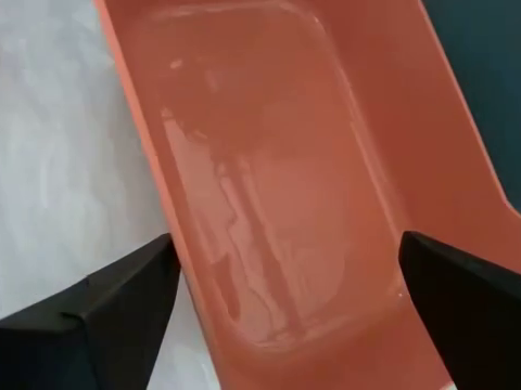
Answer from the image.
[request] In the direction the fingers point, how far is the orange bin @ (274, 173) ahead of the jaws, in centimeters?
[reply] 12.0 cm in the pointing direction.
